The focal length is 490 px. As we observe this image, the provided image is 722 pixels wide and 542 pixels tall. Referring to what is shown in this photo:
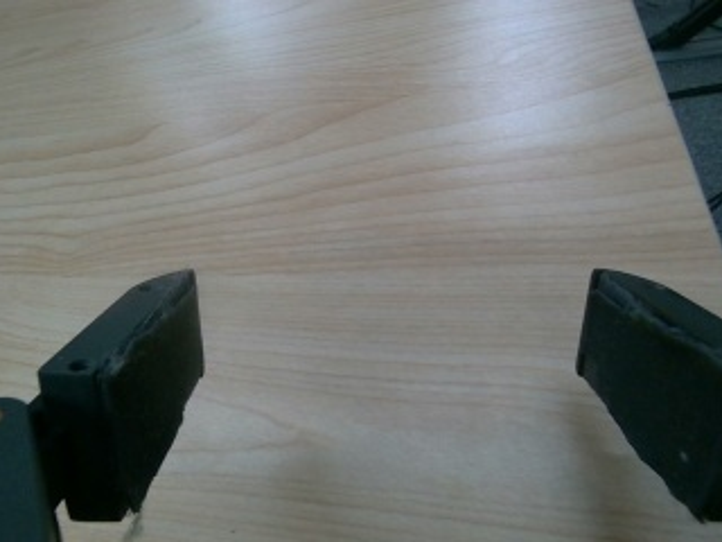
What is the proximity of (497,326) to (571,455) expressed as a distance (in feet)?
0.113

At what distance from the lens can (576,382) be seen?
11.3 cm

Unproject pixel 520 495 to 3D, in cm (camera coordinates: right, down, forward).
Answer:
(3.3, 4.7, 10.2)

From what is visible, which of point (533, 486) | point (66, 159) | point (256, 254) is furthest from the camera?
point (66, 159)

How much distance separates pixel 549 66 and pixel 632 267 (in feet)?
0.311

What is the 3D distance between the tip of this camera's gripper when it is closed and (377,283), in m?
0.029

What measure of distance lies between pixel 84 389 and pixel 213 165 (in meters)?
0.144

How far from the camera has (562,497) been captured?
0.328 feet

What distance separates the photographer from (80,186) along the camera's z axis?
20.4 cm

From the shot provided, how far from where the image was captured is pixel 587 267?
5.14 inches

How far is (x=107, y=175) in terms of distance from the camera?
0.669 ft

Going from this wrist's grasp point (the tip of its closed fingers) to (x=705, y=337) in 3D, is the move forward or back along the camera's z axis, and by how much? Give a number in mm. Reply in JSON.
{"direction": "back", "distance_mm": 45}

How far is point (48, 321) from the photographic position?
0.160 m

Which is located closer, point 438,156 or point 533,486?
point 533,486

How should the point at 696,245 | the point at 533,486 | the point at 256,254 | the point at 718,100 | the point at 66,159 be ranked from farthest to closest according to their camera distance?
1. the point at 718,100
2. the point at 66,159
3. the point at 256,254
4. the point at 696,245
5. the point at 533,486

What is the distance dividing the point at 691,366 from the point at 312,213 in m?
0.119

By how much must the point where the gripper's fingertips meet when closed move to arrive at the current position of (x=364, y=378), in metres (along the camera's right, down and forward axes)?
(-0.006, 0.021, 0.012)

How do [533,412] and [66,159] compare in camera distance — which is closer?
[533,412]

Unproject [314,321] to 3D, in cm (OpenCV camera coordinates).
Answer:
(-1.3, 1.4, 13.8)

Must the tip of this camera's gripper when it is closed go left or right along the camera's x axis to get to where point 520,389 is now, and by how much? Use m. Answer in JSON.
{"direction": "right", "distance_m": 0.031}

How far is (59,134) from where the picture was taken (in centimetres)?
23.4

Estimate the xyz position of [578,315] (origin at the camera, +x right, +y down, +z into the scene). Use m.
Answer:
(0.054, 0.011, 0.123)

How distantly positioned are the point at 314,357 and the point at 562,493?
0.216 ft

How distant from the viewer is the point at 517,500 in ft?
0.333

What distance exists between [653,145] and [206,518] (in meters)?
0.162

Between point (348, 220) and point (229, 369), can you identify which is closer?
point (229, 369)

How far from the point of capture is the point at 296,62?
22.6cm
